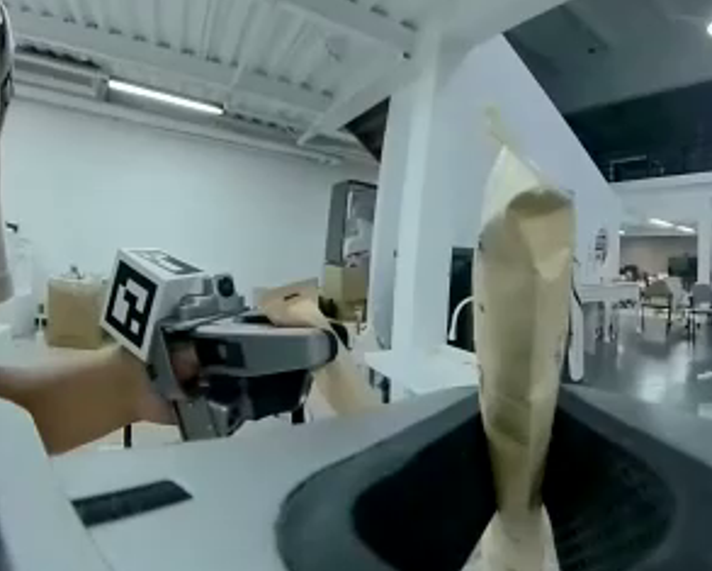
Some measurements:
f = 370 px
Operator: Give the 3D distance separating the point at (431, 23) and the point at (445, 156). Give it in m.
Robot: 0.943 meters.
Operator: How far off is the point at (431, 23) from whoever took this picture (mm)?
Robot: 2005 millimeters.
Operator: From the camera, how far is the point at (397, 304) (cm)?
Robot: 220.5 centimeters.
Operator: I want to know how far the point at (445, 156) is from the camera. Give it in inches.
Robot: 80.0 inches.
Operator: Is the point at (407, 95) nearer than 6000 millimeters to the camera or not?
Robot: Yes.
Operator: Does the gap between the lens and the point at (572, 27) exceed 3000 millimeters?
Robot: Yes.
